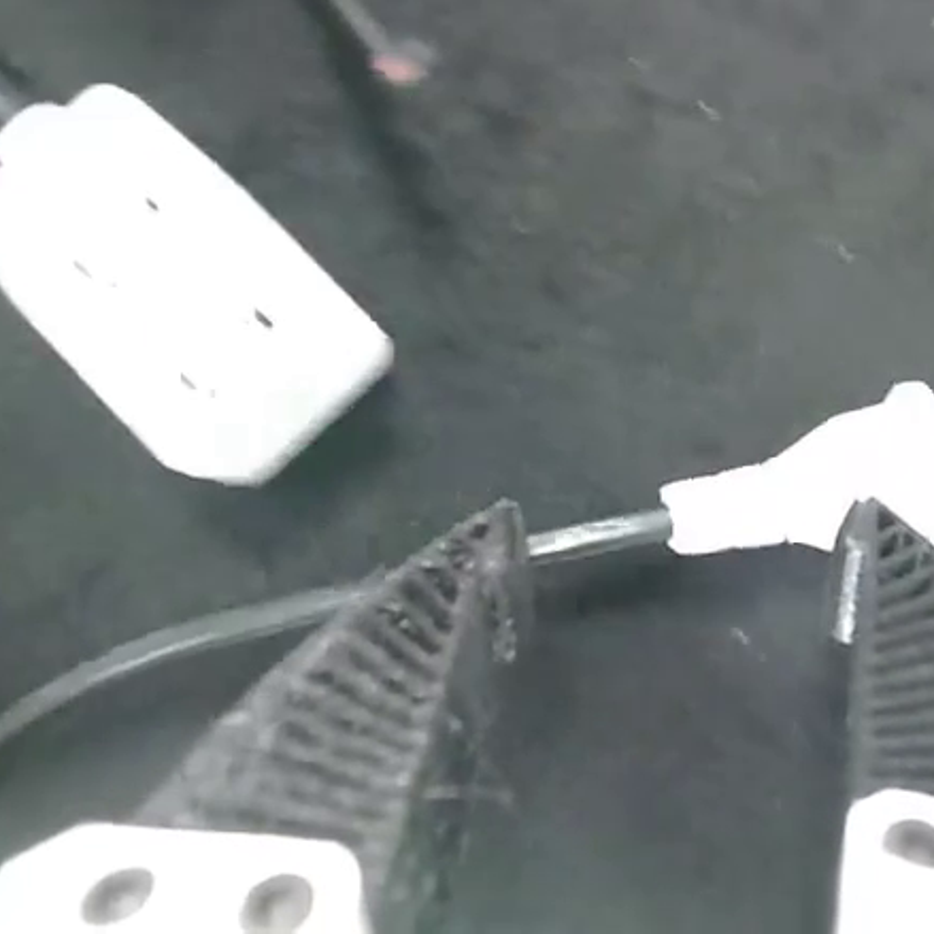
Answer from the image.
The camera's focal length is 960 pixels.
What is the maximum extent of the outlet socket at pixel <169, 337>?
6.0 centimeters

Looking at the picture, what's the actual width of the outlet socket at pixel <169, 337>?
3.1 centimeters

Roughly how far is the outlet socket at pixel <169, 337> from the white two-prong plug at pixel <849, 488> in the actual scene?
9.2 centimeters

What is the distance between the camera and the outlet socket at pixel <169, 337>?
12.3 centimeters

